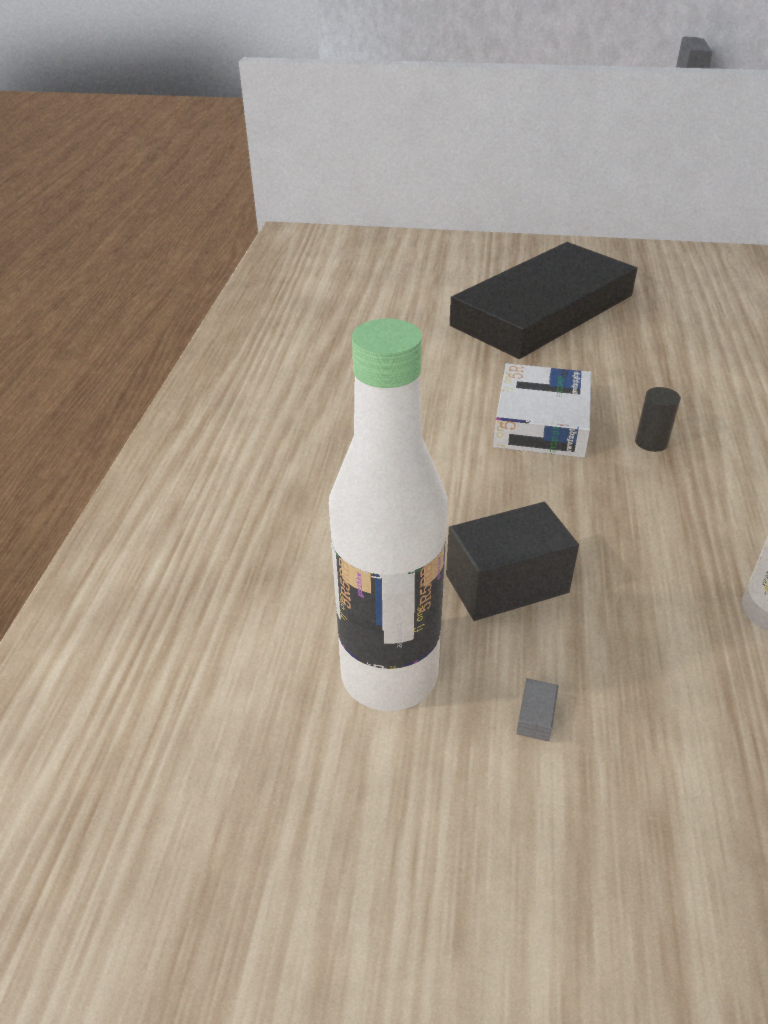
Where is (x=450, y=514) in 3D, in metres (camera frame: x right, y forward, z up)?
(0.050, 0.611, -0.002)

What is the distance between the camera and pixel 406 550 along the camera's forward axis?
15.59 inches

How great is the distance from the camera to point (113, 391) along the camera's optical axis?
237.2 cm

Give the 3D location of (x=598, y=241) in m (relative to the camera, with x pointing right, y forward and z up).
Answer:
(0.256, 0.975, 0.323)

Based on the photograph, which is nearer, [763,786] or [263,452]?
[763,786]

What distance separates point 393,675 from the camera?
0.459 m

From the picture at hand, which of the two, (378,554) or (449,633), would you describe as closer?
(378,554)

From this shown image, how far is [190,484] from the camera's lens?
25.22 inches

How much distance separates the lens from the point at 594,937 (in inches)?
15.17

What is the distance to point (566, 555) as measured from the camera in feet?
1.710

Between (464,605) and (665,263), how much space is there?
583mm

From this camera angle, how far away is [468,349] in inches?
31.12

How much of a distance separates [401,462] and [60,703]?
267mm

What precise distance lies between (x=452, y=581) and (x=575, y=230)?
0.608 m

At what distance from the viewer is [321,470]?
652 mm

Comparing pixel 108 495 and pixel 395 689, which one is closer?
pixel 395 689

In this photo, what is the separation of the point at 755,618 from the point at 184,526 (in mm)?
399

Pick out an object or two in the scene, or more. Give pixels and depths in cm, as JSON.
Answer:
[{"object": "bottle", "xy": [388, 528], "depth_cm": 38.8}]
